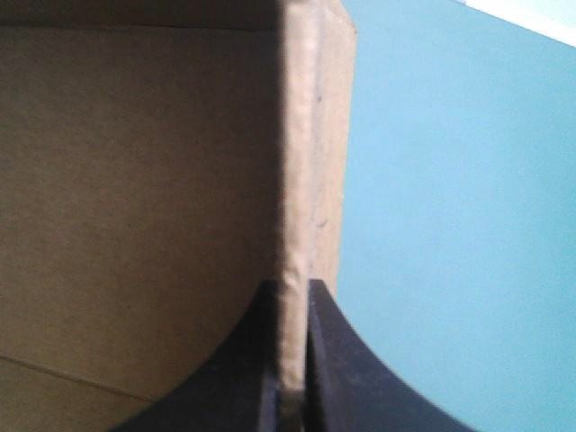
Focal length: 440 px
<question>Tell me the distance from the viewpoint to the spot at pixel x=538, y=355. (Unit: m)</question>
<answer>roughly 0.399 m</answer>
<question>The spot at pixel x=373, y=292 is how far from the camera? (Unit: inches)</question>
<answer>roughly 14.5 in</answer>
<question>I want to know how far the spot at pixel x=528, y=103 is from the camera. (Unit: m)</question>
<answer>roughly 0.441 m</answer>
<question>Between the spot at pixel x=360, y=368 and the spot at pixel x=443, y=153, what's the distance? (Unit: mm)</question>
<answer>roughly 361 mm</answer>
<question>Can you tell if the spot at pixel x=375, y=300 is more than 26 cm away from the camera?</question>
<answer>yes</answer>
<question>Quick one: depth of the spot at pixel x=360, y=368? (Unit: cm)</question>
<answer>roughly 7.7 cm</answer>
